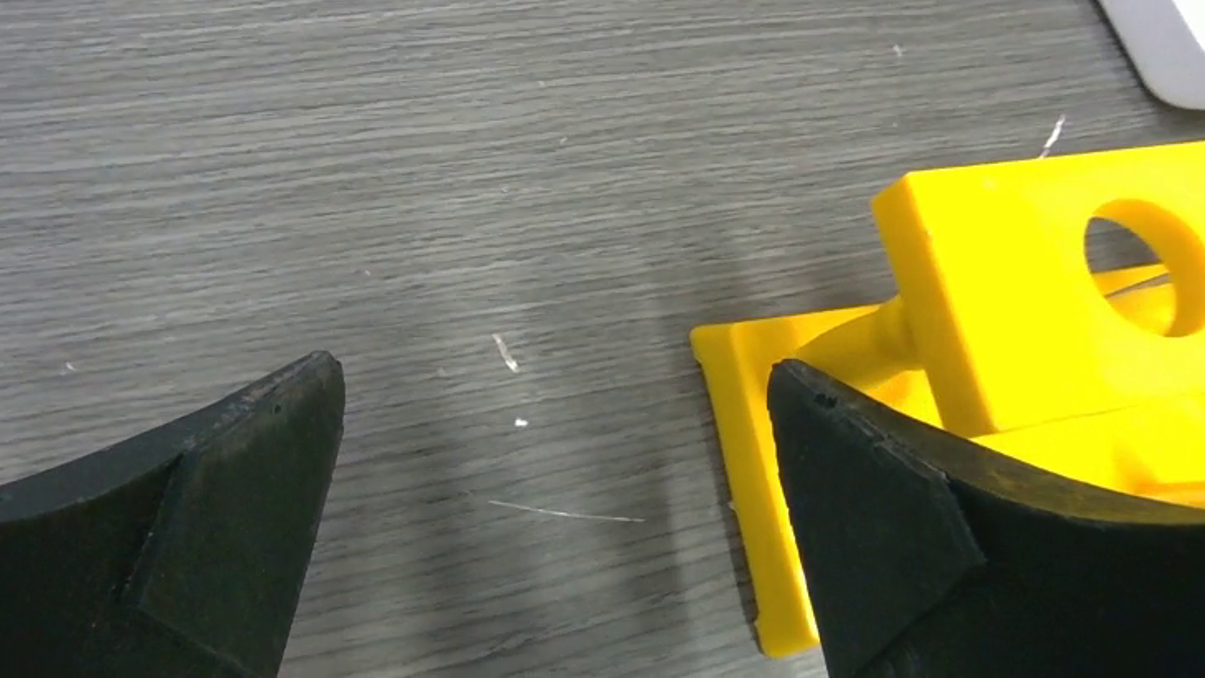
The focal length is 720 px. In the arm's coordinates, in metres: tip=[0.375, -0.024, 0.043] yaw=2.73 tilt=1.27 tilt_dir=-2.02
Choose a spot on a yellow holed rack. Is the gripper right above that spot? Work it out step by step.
Yellow holed rack: pixel (1096, 371)
Going straight down, the gripper lands at: (544, 402)
Gap right in the image: about 0.067 m
Gap up in the image: about -0.016 m, ignoring height (the point only appears above the landing spot because of the viewpoint)
Image right, in the arm's axes = (cos(yaw), sin(yaw)) = (cos(2.73), sin(2.73)) = (-0.916, 0.400)
Image up, in the arm's axes = (-sin(yaw), cos(yaw)) = (-0.400, -0.916)
Move = gap right * image right + gap up * image up = 0.067 * (-0.916, 0.400) + (-0.016) * (-0.400, -0.916) = (-0.055, 0.041) m
Target = tip + move = (0.375, -0.024) + (-0.055, 0.041) = (0.320, 0.017) m
Length of the move = sqrt((-0.055)^2 + 0.041^2) = 0.069 m
Lined up (within 0.02 m)? 0.069 >= 0.02, so no
